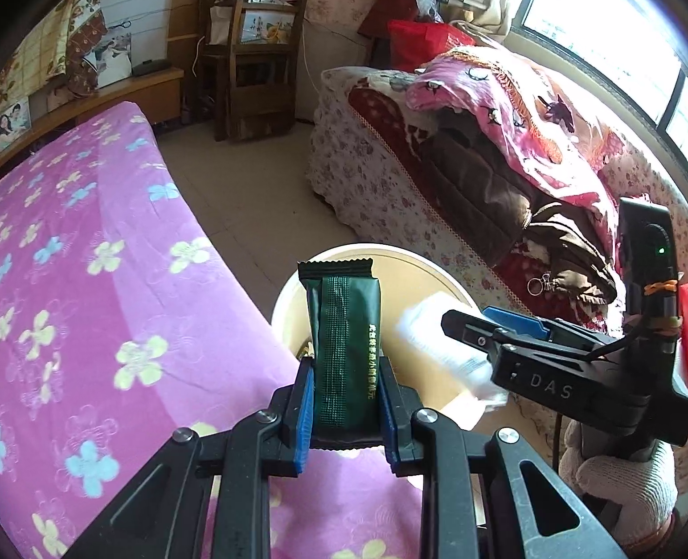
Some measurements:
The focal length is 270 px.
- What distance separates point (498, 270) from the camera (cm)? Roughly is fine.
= 48
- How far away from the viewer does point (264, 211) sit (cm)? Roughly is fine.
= 88
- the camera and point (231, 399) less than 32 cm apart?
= yes
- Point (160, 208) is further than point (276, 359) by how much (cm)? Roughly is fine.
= 5
